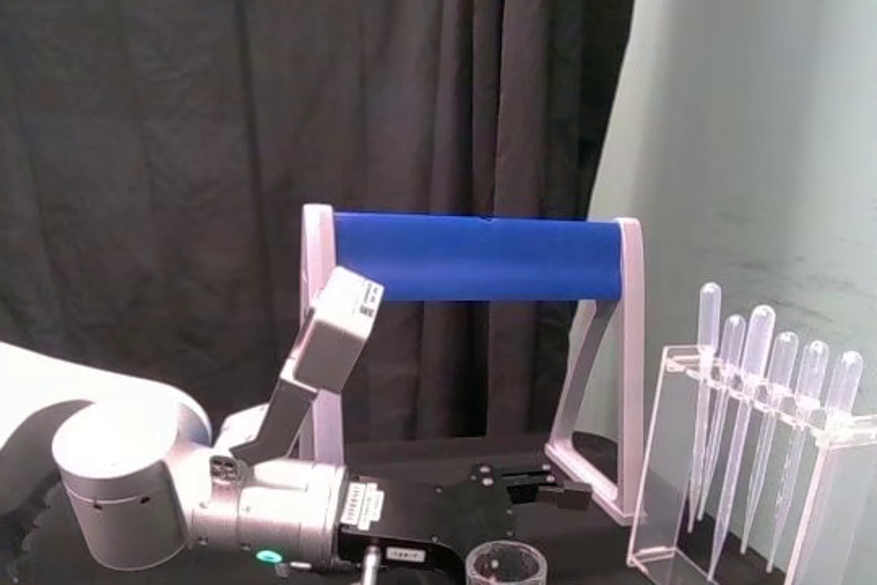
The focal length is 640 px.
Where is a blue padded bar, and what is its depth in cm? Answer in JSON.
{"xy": [427, 257], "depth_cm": 51.8}
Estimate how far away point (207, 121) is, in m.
1.07
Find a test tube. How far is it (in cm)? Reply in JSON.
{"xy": [504, 569], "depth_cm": 14.7}
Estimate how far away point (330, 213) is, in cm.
49.2
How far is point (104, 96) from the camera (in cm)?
106.2
